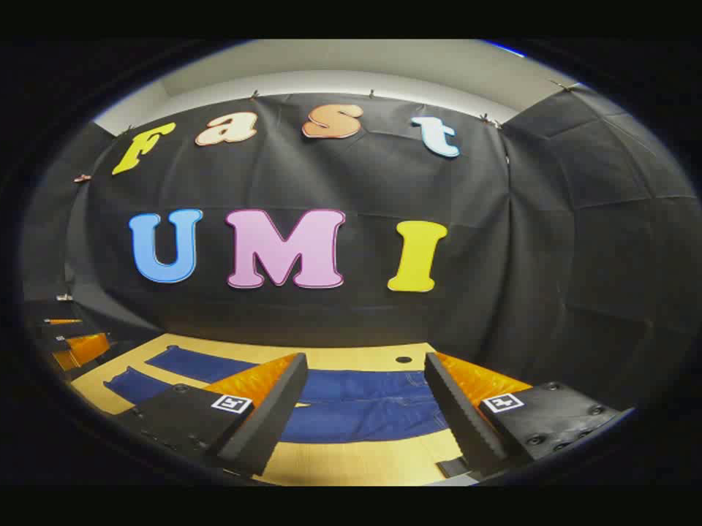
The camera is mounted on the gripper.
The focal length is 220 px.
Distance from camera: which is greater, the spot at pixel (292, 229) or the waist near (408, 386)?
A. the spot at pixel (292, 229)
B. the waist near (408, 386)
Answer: A.
